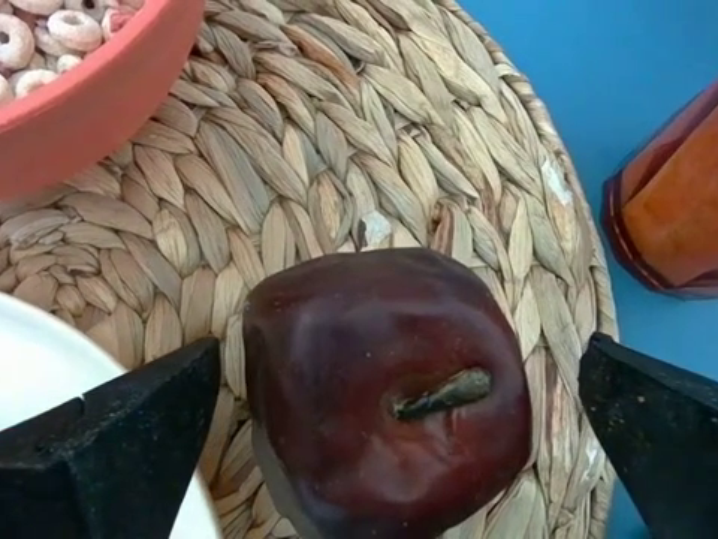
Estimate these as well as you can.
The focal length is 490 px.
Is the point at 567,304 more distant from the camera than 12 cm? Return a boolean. True
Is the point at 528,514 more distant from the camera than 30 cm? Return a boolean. False
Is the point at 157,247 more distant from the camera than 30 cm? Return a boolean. False
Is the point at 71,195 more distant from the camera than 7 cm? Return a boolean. True
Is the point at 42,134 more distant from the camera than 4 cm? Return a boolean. True
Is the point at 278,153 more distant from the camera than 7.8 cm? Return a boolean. True
